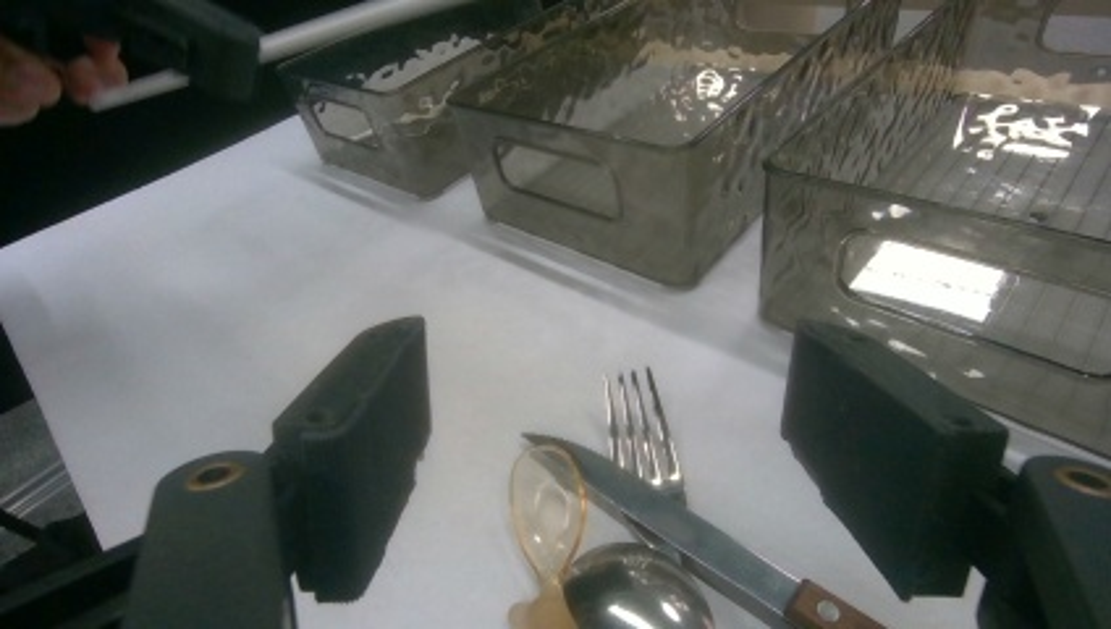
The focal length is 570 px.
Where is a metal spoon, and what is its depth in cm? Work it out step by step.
Location: (635, 593)
Edge pixels: (564, 585), (695, 585)
Apparent span = 695 - 564 = 131 px
True span ≈ 4.0 cm
Distance from the camera = focal length · true span / apparent span = 570 · 4.0 / 131 = 17.4 cm
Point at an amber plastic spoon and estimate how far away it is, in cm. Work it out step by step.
Location: (543, 507)
Edge pixels: (516, 536), (579, 538)
Apparent span = √((579 - 516)² + (538 - 536)²) = 63 px
True span ≈ 2.1 cm
Distance from the camera = focal length · true span / apparent span = 570 · 2.1 / 63 = 19.0 cm
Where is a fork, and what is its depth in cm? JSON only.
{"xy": [643, 433], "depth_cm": 22.0}
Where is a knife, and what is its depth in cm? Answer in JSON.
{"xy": [682, 533], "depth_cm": 18.2}
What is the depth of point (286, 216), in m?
0.410
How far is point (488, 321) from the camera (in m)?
0.286
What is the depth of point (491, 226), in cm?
35.2
